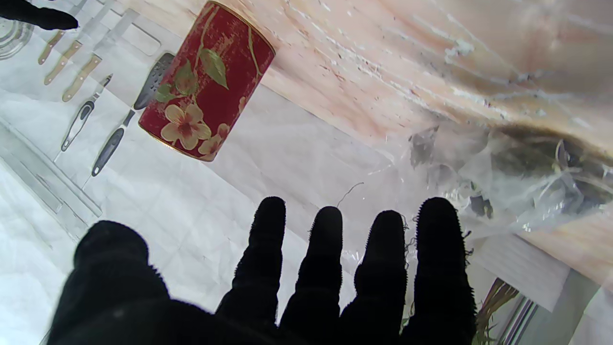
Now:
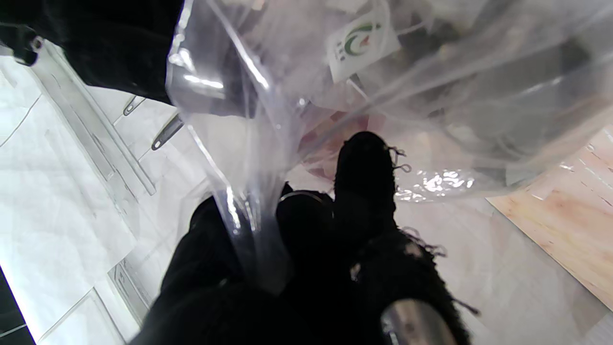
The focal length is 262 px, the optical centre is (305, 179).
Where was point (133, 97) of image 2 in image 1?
[67, 132]
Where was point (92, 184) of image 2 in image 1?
[43, 220]
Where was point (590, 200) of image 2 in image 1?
[397, 127]
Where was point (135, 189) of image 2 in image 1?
[84, 215]
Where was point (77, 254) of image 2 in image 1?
[40, 286]
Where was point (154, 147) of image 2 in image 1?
[94, 174]
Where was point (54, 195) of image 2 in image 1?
[10, 238]
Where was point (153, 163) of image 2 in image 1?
[96, 188]
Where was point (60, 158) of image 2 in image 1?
[10, 203]
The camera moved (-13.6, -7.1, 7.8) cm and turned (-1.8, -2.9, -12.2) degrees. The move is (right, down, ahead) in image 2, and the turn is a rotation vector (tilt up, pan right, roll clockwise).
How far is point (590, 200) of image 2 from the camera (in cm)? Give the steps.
Match in image 1: (397, 127)
Lens distortion: too large to triangulate
Depth ≈ 25.8 cm
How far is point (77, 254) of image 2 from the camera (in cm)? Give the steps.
Match in image 1: (40, 286)
Lens distortion: small
Without the rotation = (40, 286) rotated by (1.8, 2.9, 12.2) degrees = (53, 218)
Disparity in y = 218 - 254 = -36 px
Pixels from centre = 218 - 179 = 39 px
Depth = (focal length · move down - pixels from centre · move ahead) / disparity = (262 · (-7.1) - 39 · 7.8) / (-36) = (-1860.2 - 304.2) / (-36) = -2164.4 / (-36) = 60.1 cm
